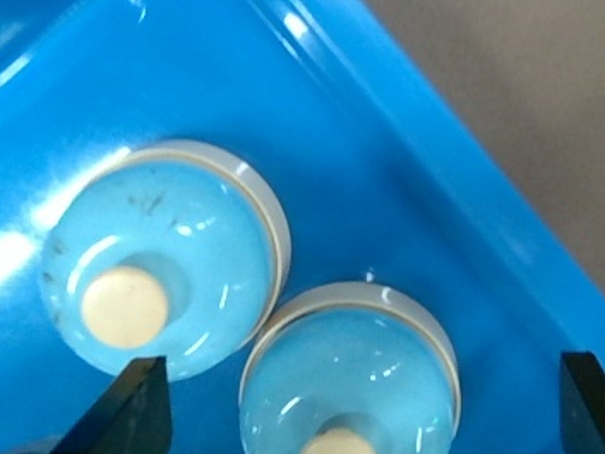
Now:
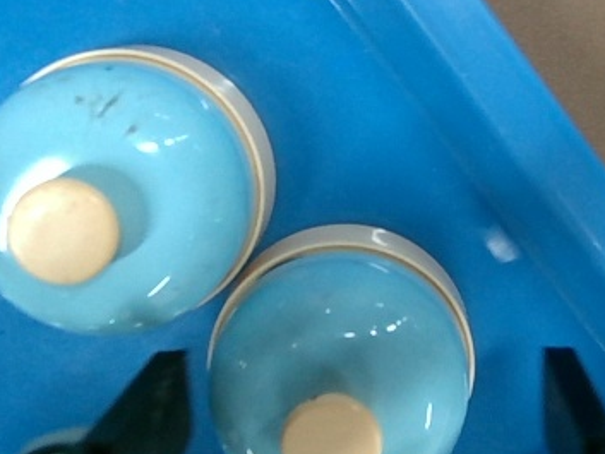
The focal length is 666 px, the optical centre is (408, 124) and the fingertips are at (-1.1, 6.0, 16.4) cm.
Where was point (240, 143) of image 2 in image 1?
[257, 217]
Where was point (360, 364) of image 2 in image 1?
[361, 404]
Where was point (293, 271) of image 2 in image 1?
[308, 325]
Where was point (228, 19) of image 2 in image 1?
[244, 113]
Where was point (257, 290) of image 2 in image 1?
[279, 341]
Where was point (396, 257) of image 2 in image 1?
[391, 312]
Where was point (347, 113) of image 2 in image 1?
[344, 185]
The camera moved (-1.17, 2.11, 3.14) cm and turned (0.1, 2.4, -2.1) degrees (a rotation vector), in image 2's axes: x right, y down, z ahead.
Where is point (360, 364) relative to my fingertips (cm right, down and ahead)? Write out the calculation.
Same point in image 1: (361, 404)
Lens distortion: small
With the camera's turn undone = (361, 404) rotated by (-0.1, -2.4, 2.1) degrees = (323, 404)
Parallax in y = 404 − 364 = 40 px
Pixels from centre = 404 − 124 = 280 px
Depth = (focal length × move down − pixels from centre × move ahead) / parallax = (666 × 2.11 − 280 × 3.14) / 40 = (1405.26 − 879.2) / 40 = 526.06 / 40 = 13.2 cm
Right of the camera = (x − centre x) × depth / focal length = (360 − 408) × 13.2 / 666 = -1.0 cm
Down from the camera = (y − centre y) × depth / focal length = (364 − 124) × 13.2 / 666 = 4.8 cm
Offset = (right, down, depth) − fingertips = (-1.0, 4.8, 13.2) − (-1.1, 6.0, 16.4) = (0.1, -1.2, -3.2) cm
Between the fingers? maybe
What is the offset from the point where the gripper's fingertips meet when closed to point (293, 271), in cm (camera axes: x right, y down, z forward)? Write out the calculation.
Same point in image 1: (308, 325)
Lens distortion: small
With the camera's turn undone = (308, 325) rotated by (-0.1, -2.4, 2.1) degrees = (272, 323)
Parallax in y = 323 − 271 = 52 px
Pixels from centre = 323 − 124 = 199 px
Depth = (focal length × move down − pixels from centre × move ahead) / parallax = (666 × 2.11 − 199 × 3.14) / 52 = (1405.26 − 624.86) / 52 = 780.4 / 52 = 15.0 cm
Right of the camera = (x − centre x) × depth / focal length = (293 − 408) × 15.0 / 666 = -2.6 cm
Down from the camera = (y − centre y) × depth / focal length = (271 − 124) × 15.0 / 666 = 3.3 cm
Offset = (right, down, depth) − fingertips = (-2.6, 3.3, 15.0) − (-1.1, 6.0, 16.4) = (-1.5, -2.7, -1.4) cm
Between the fingers? no
